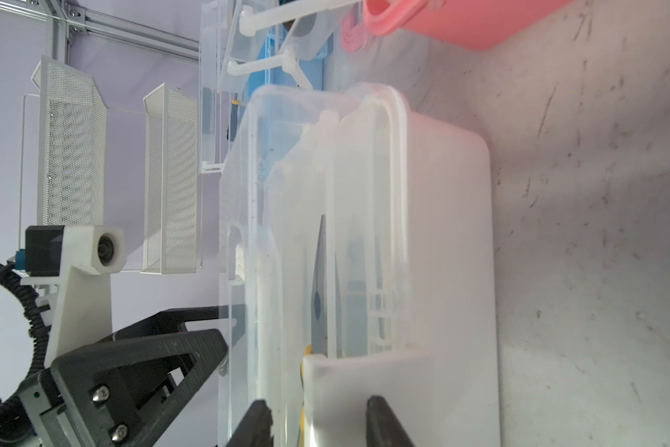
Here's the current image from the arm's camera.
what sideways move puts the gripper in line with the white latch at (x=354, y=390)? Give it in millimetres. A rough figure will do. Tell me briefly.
Just about 12 millimeters to the right.
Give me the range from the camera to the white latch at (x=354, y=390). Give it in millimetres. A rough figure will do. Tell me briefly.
92 millimeters or so.
